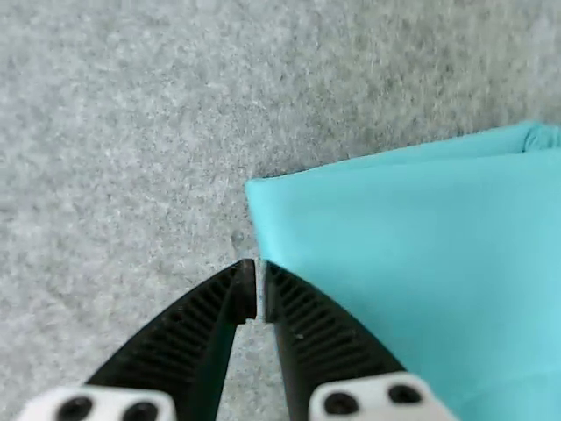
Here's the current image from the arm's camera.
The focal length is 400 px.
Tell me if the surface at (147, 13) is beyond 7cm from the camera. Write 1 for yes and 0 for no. 1
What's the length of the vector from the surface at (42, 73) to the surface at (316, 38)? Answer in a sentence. I'd say 11.5cm.
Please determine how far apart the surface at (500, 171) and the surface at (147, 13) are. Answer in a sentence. It comes to 15.7cm.
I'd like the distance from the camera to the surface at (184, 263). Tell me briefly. Estimated at 18.1cm.
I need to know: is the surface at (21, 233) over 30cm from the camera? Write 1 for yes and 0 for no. 0
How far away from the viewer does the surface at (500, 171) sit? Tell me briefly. Estimated at 16.0cm.
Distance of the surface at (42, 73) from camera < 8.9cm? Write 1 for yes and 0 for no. 0
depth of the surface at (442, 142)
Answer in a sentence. That's 16.5cm.
